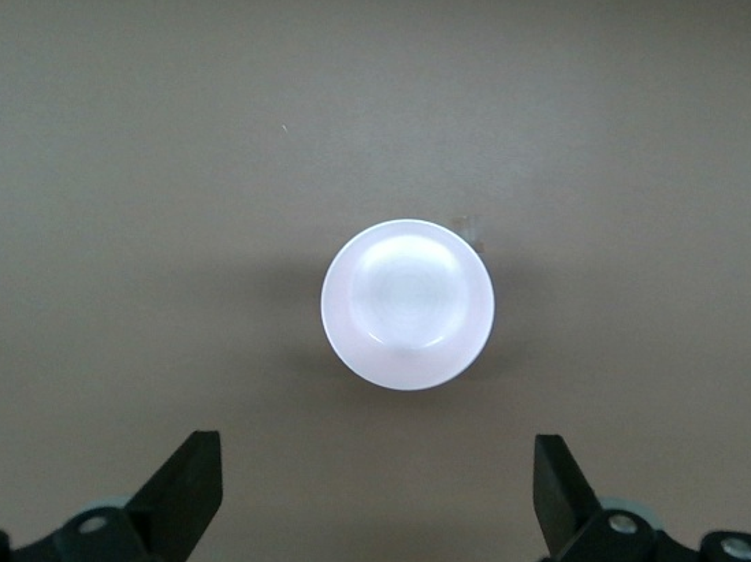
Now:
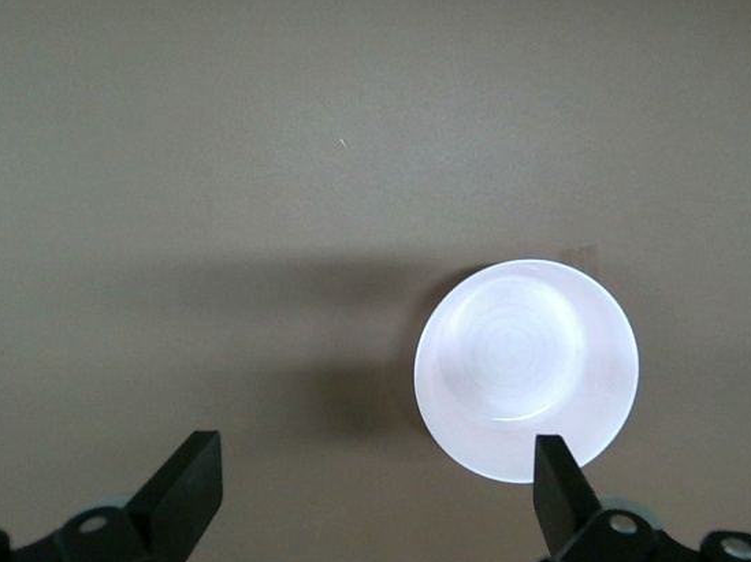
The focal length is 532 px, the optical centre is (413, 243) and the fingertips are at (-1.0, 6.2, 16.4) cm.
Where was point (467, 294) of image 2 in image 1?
[372, 248]
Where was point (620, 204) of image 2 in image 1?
[500, 182]
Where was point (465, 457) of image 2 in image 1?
[377, 377]
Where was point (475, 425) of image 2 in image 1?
[381, 351]
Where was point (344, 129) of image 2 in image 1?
[286, 117]
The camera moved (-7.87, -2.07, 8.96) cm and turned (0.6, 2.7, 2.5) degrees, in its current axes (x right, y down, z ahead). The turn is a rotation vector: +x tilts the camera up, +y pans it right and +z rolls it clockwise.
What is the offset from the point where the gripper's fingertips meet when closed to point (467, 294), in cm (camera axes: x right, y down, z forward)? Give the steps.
Match in image 1: (372, 248)
Lens distortion: small
Corrected for the turn = (372, 248) rotated by (-0.6, -2.7, -2.5) degrees = (347, 256)
Disparity in x = 347 - 467 = -120 px
Pixels from centre = 347 - 413 = -66 px
Depth = (focal length * move right - pixels from centre * move ahead) / disparity = (532 * (-7.87) - (-66) * 8.96) / (-120) = (-4186.84 - (-591.36)) / (-120) = -3595.48 / (-120) = 30.0 cm
Right of the camera = (x - centre x) * depth / focal length = (467 - 413) * 30.0 / 532 = 3.0 cm
Down from the camera = (y - centre y) * depth / focal length = (294 - 243) * 30.0 / 532 = 2.9 cm
From the fingertips = (right, down, depth) - fingertips = (3.0, 2.9, 30.0) - (-1.0, 6.2, 16.4) = (4.0, -3.3, 13.6) cm
Is that point where the fingertips would close? no
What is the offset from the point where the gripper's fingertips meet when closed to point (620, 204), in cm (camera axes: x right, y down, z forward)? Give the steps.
Match in image 1: (500, 182)
Lens distortion: small
Corrected for the turn = (500, 182) rotated by (-0.6, -2.7, -2.5) degrees = (472, 185)
Disparity in x = 472 - 620 = -148 px
Pixels from centre = 472 - 413 = 59 px
Depth = (focal length * move right - pixels from centre * move ahead) / disparity = (532 * (-7.87) - 59 * 8.96) / (-148) = (-4186.84 - 528.64) / (-148) = -4715.48 / (-148) = 31.9 cm
Right of the camera = (x - centre x) * depth / focal length = (620 - 413) * 31.9 / 532 = 12.4 cm
Down from the camera = (y - centre y) * depth / focal length = (204 - 243) * 31.9 / 532 = -2.3 cm
From the fingertips = (right, down, depth) - fingertips = (12.4, -2.3, 31.9) - (-1.0, 6.2, 16.4) = (13.4, -8.5, 15.5) cm
Is that point where the fingertips would close? no
